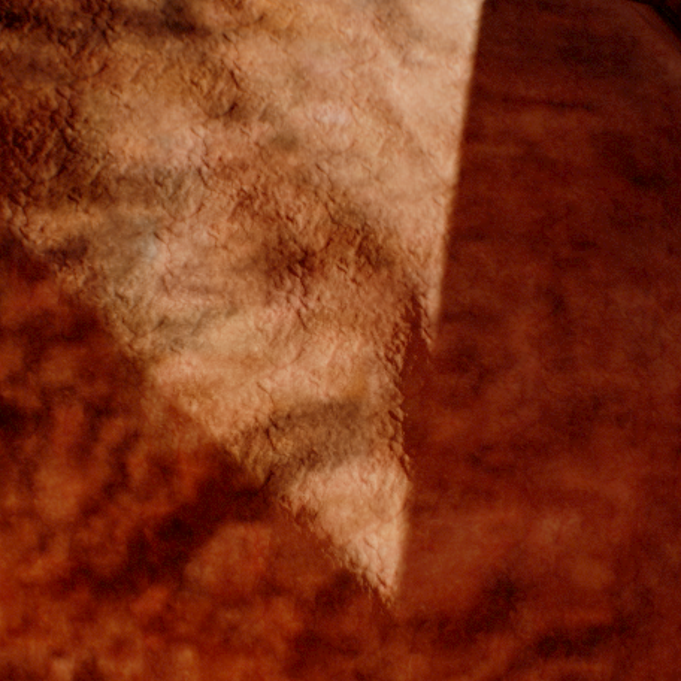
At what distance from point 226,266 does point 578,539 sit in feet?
5.74

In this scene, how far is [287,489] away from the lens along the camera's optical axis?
5.53ft

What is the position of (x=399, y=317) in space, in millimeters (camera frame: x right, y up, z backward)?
(236, 85, -1959)

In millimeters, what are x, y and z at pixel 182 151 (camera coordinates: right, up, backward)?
(-631, 743, -1957)

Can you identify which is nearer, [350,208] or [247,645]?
[247,645]

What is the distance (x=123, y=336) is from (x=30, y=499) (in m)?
0.72

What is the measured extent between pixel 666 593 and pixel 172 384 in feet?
6.98

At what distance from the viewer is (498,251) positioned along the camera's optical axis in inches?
84.3

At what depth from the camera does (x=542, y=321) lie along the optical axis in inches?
82.4

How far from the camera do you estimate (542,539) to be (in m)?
1.83

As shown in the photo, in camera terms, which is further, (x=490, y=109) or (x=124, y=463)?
(x=490, y=109)

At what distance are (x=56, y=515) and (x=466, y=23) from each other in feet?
9.28

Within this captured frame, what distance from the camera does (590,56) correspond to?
256 centimetres

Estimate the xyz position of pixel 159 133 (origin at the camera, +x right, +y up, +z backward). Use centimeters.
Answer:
(-72, 81, -196)

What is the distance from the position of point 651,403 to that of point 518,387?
2.00 feet

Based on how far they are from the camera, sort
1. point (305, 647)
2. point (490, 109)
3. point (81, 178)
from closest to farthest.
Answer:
point (305, 647)
point (81, 178)
point (490, 109)

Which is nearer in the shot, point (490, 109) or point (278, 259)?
point (278, 259)

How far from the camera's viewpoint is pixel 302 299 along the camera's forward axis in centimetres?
189

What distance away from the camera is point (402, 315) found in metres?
1.96

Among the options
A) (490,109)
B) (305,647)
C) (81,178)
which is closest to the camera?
(305,647)

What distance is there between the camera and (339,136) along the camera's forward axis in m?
2.13

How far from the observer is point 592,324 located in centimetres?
214

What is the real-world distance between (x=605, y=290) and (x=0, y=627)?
2864mm
